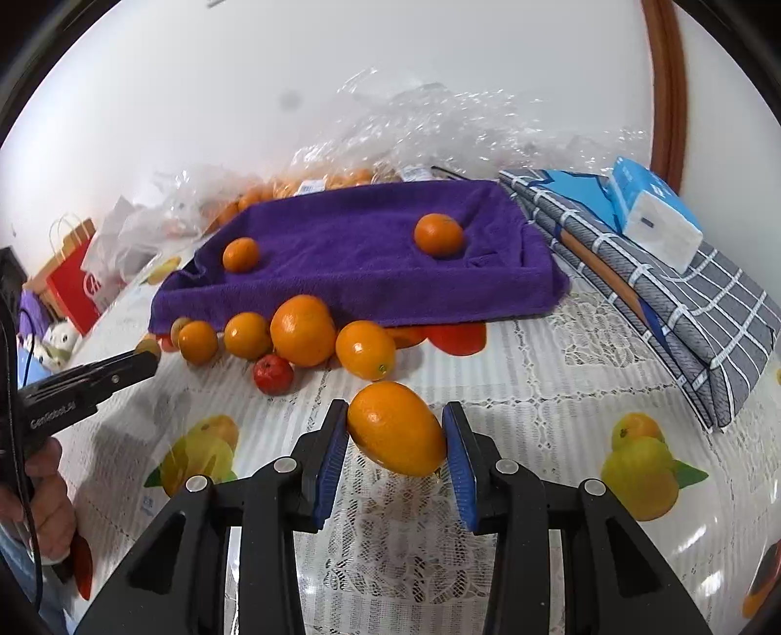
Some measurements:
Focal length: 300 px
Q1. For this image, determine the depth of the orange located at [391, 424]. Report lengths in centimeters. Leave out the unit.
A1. 9.7

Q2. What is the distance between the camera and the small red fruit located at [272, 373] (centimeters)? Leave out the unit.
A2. 16.1

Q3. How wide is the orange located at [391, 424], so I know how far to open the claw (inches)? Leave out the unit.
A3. 1.1

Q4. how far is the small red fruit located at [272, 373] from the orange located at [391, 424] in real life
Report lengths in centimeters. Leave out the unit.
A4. 9.4

